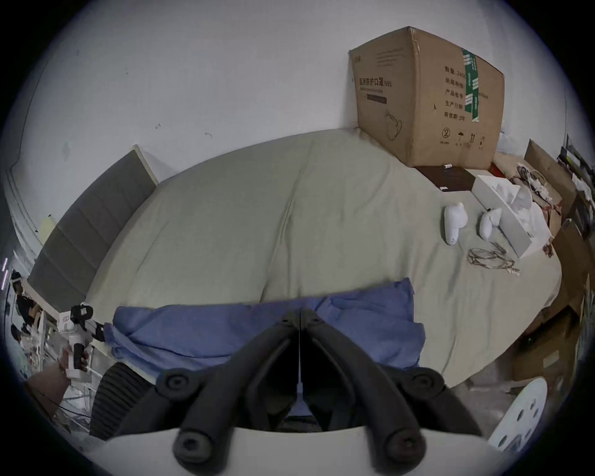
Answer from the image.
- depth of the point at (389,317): 0.22 m.
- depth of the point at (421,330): 0.19 m.
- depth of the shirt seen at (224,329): 0.25 m.
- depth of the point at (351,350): 0.06 m.
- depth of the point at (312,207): 0.43 m.
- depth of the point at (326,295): 0.28 m.
